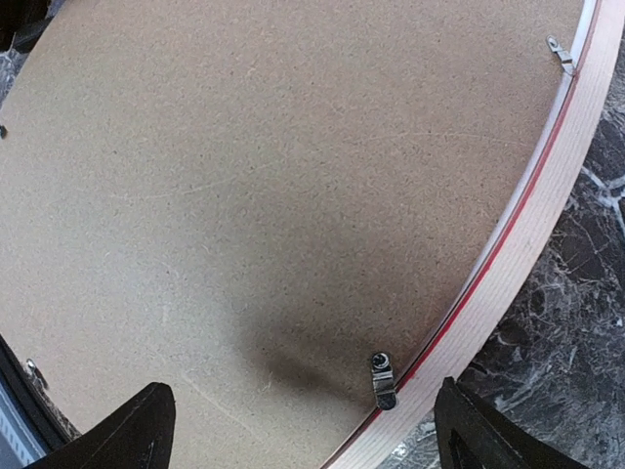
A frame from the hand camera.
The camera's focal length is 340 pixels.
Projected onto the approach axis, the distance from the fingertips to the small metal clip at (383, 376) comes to 23 millimeters.
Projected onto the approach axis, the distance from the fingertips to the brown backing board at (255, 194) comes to 67 millimeters.
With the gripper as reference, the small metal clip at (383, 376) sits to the right.
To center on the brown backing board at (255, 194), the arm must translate left.
